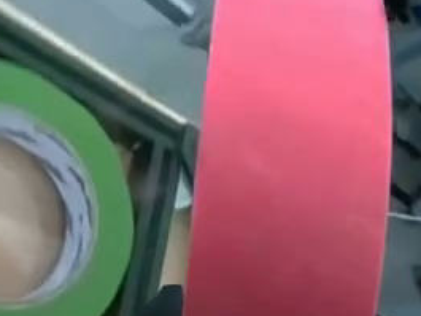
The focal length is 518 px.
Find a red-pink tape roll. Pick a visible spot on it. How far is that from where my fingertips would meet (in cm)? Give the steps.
Where the fingertips would meet: at (239, 305), depth ≈ 10.9 cm
Red-pink tape roll: at (288, 199), depth ≈ 6.8 cm
Forward = object depth − fingertip depth = 6.8 − 10.9 = -4.1 cm
Right of the fingertips ≈ 0.2 cm
Down from the fingertips ≈ -2.1 cm
Distance = √(forward² + right² + down²) = √((-4.1)² + 0.2² + (-2.1)²) = 4.6 cm
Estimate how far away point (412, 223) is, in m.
2.29
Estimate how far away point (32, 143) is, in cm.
23.0
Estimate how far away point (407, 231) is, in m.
2.25
